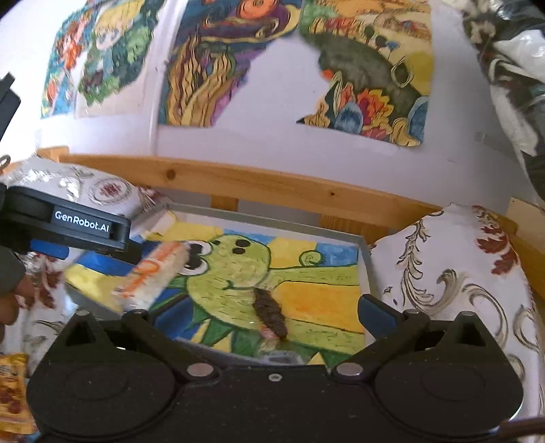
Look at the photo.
(1) Please tell me whether pixel [160, 349] or the dark brown snack @ [269, 312] is farther from the camera.
Solution: the dark brown snack @ [269, 312]
(2) Please tell me whether pixel [314, 318] or pixel [241, 32] is farther from the camera.
Solution: pixel [241, 32]
(3) Please tell me whether pixel [151, 73] or pixel [398, 266] is farther from the camera.
Solution: pixel [151, 73]
(4) Given 10in, is pixel [251, 27] nearer the camera than that?
Solution: nope
(5) depth from camera for pixel [236, 250]
In inches, please. Round it.
Solution: 15in
(6) How distant is pixel [241, 32] from the dark brown snack @ [269, 312]? In inches, please. Round it.
Solution: 19in
